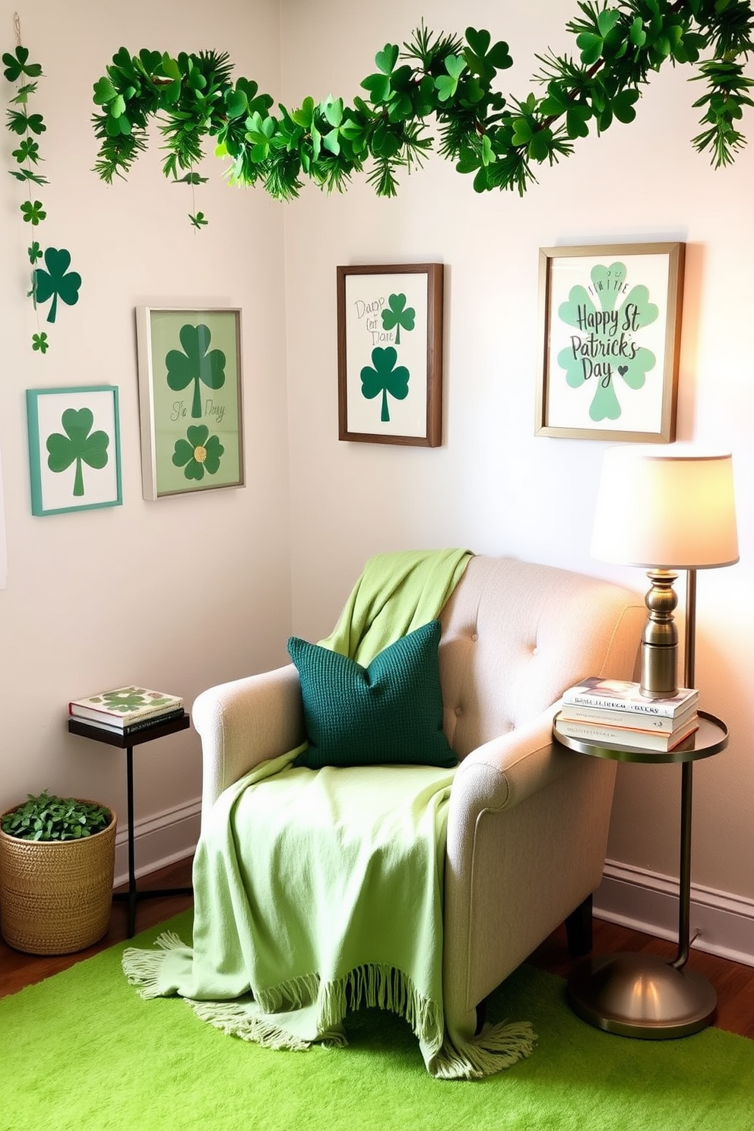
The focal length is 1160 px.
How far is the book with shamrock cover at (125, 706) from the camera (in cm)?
312.1
